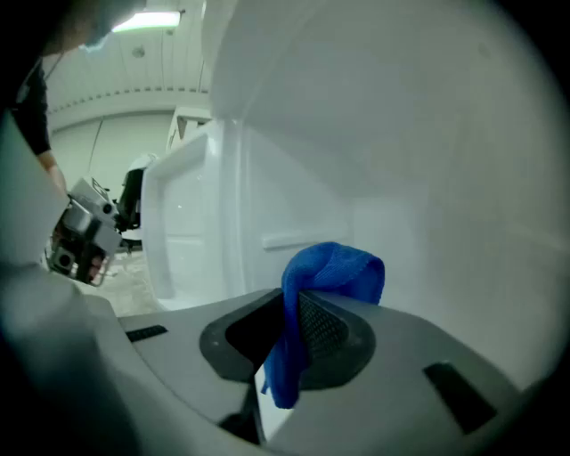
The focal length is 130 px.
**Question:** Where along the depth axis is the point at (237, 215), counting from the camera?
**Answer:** 13.9cm

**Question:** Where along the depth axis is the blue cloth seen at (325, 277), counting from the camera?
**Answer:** 9.9cm

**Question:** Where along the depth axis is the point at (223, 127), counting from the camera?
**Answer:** 14.0cm

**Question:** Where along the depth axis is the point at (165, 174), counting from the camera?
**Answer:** 21.4cm

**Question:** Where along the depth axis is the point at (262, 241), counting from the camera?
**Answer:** 14.3cm

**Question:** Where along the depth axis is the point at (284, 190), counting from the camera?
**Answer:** 14.9cm

